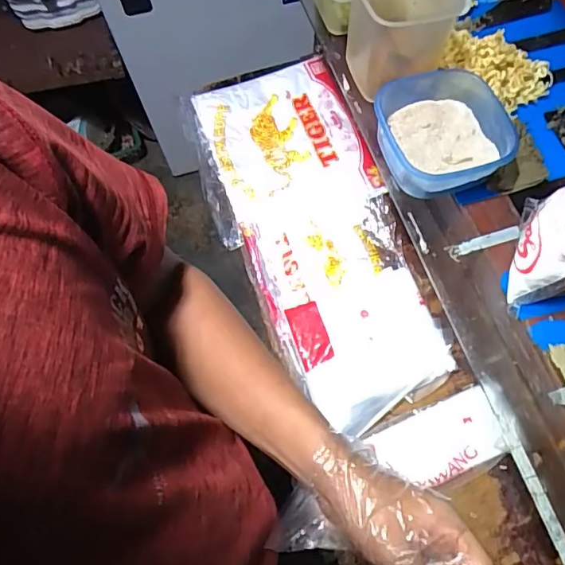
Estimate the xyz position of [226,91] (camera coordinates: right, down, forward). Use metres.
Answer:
(-0.080, -0.277, 0.731)

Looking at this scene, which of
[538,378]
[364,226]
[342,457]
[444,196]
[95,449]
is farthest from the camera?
[364,226]

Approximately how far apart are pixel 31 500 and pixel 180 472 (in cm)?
11.9

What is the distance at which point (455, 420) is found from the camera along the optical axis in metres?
0.533

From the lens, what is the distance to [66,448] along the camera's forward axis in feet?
0.766

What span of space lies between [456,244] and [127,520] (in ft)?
1.164

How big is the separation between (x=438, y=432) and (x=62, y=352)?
413mm

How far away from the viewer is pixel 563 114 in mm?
535

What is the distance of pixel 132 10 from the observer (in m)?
1.097

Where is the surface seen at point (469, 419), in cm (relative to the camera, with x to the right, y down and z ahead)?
(19.2, 14.0, 52.7)

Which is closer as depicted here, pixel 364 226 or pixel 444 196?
pixel 444 196

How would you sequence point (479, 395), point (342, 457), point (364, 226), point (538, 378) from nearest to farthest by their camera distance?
point (342, 457) < point (538, 378) < point (479, 395) < point (364, 226)

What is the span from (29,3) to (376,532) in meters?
1.320

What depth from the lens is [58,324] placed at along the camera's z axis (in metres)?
0.239

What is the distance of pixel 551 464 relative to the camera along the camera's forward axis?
471 millimetres

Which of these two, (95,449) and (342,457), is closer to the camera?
(95,449)

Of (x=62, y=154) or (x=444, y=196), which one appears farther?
(x=444, y=196)

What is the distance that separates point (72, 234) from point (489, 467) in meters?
0.463

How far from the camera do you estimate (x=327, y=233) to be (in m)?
0.628

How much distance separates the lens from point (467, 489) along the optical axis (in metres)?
0.524

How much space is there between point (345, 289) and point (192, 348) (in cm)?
24.8

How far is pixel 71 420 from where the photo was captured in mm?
236

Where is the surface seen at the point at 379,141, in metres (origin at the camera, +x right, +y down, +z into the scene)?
(0.096, -0.140, 0.492)
